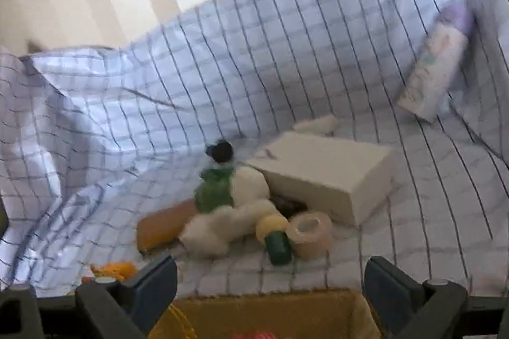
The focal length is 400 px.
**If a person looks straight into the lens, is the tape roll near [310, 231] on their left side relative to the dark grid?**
no

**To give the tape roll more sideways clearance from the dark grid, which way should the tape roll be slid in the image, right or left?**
left

